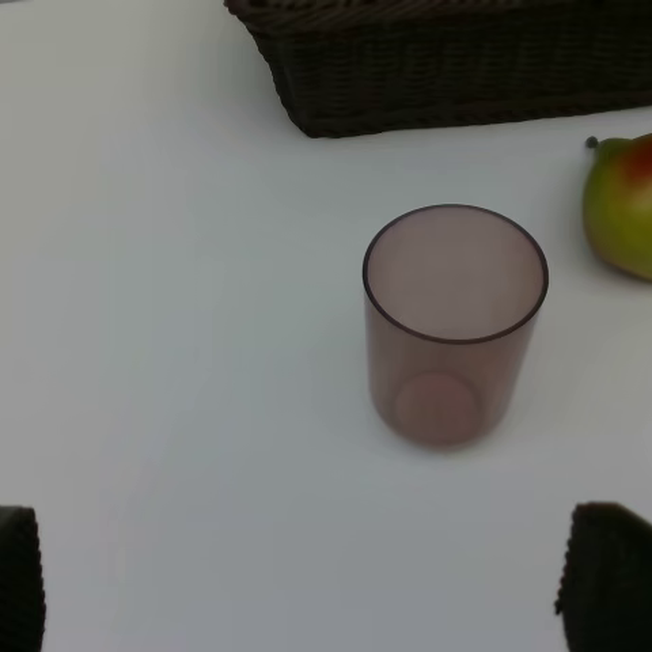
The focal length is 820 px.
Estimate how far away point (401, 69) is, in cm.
41.0
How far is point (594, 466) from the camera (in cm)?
34.1
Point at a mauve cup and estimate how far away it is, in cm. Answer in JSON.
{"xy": [454, 326], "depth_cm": 33.9}
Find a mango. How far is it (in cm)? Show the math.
Location: (648, 205)
Edge pixels: (644, 135), (644, 279)
Size in the image = 279 - 135 = 144 px
Physical size ≈ 6.4 cm
Distance from the camera = focal length * physical size / size in the image = 820 * 6.4 / 144 = 36.4 cm
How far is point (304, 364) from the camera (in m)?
0.388
